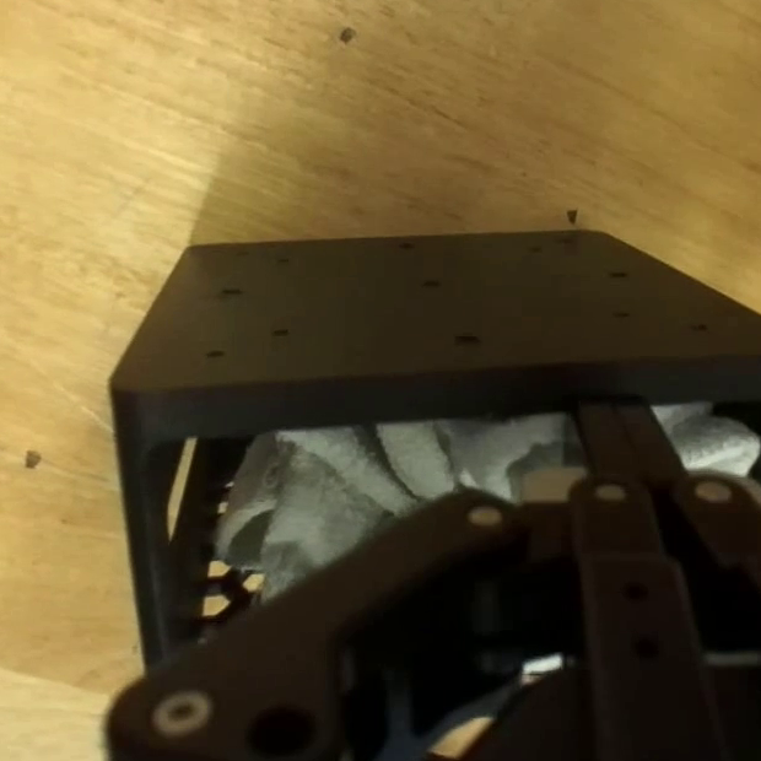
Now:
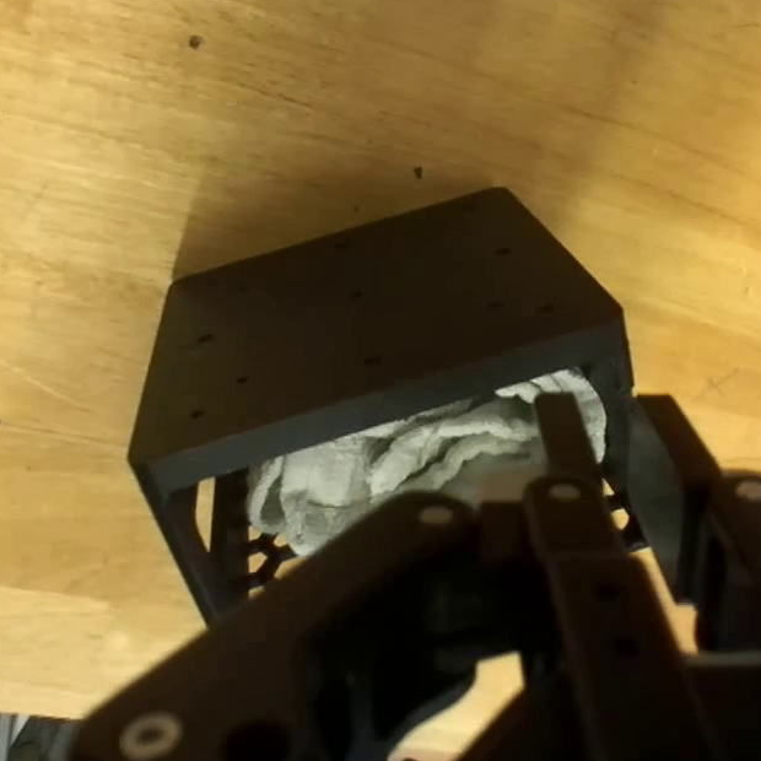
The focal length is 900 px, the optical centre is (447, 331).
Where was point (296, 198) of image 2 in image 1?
[430, 229]
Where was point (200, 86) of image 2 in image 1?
[345, 86]
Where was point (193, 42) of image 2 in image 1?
[345, 35]
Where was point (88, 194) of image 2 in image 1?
[196, 196]
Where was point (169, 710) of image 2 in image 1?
on the gripper
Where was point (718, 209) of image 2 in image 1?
out of view
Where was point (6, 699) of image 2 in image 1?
out of view
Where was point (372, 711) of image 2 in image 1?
on the gripper
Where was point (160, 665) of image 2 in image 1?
on the gripper
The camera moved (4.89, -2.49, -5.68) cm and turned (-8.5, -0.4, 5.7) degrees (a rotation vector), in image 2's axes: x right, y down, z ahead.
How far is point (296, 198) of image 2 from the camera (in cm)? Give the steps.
In image 1: (430, 229)
Lens distortion: small
Without the rotation = (430, 229) rotated by (8.5, 0.4, -5.7) degrees = (419, 93)
Disparity in x = 419 - 296 = 123 px
Pixels from centre = 419 - 447 = -28 px
Depth = (focal length · move right - pixels from centre · move ahead) / disparity = (900 · 4.89 - (-28) · (-5.68)) / 123 = (4401 - 159.04) / 123 = 4241.96 / 123 = 34.5 cm
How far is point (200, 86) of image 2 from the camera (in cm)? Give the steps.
In image 1: (345, 86)
Lens distortion: small
Without the rotation = (345, 86) rotated by (8.5, 0.4, -5.7) degrees = (314, -52)
Disparity in y = -52 - 86 = -138 px
Pixels from centre = -52 - 331 = -383 px
Depth = (focal length · move down - pixels from centre · move ahead) / disparity = (900 · (-2.49) - (-383) · (-5.68)) / (-138) = (-2241 - 2175.44) / (-138) = -4416.44 / (-138) = 32.0 cm
